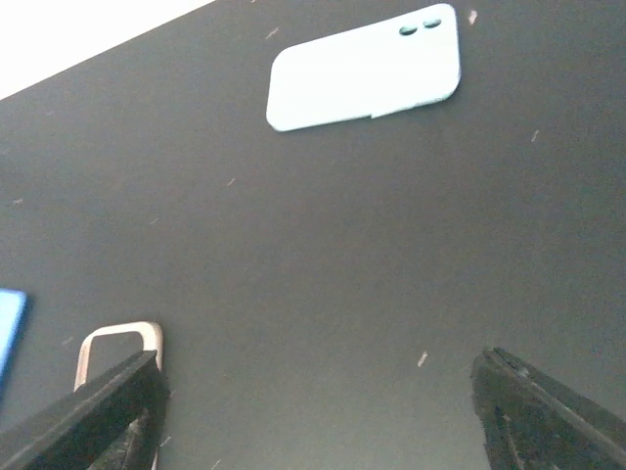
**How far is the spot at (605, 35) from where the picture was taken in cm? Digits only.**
24.3

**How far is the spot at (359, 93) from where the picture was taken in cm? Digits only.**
29.7

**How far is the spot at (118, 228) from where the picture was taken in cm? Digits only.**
37.3

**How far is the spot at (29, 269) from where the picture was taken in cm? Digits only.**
41.3

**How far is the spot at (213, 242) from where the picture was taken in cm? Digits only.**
32.0

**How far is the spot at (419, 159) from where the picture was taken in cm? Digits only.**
26.9

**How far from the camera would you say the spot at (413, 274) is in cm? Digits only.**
24.7

